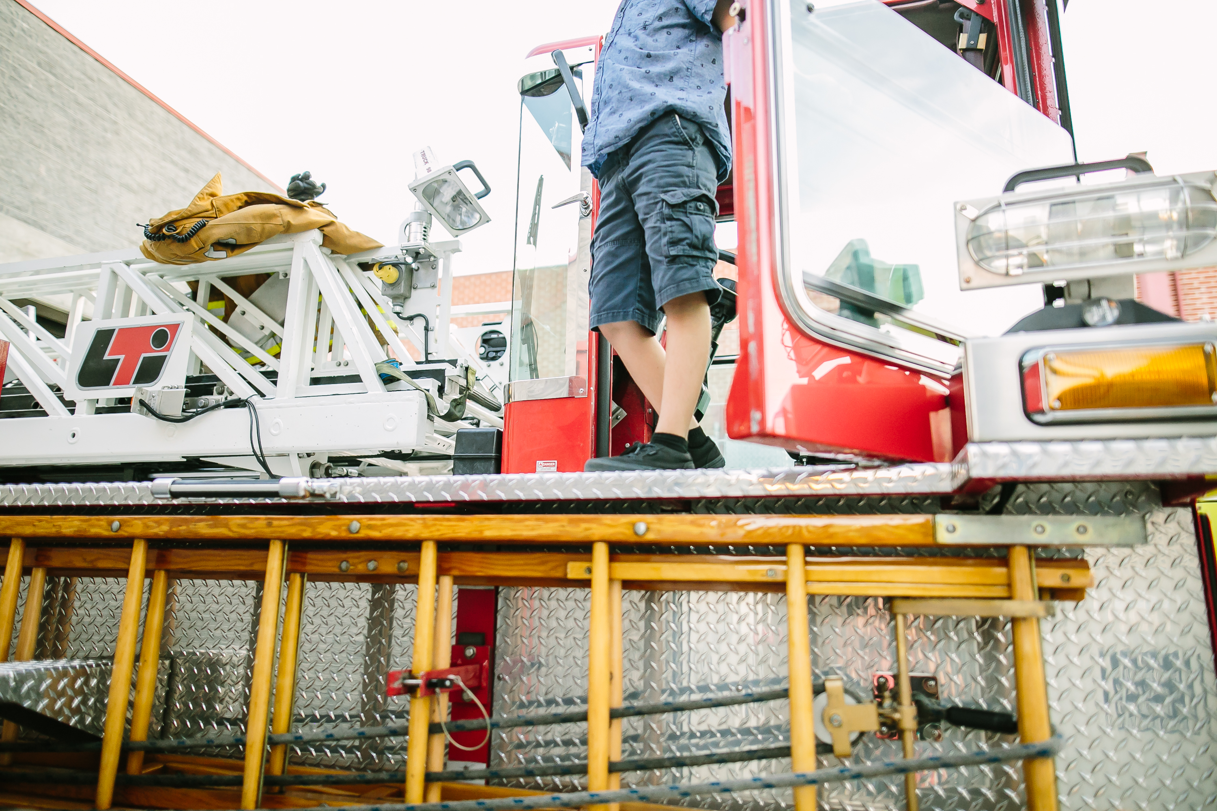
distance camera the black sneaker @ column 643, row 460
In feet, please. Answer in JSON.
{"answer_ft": 5.6}
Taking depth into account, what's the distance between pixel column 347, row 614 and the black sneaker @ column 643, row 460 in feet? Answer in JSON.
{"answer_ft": 2.4}
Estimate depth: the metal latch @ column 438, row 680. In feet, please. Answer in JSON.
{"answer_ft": 4.9}
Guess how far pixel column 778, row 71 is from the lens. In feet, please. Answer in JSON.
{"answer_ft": 5.1}
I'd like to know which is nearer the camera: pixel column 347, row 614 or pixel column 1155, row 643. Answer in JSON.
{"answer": "pixel column 1155, row 643"}
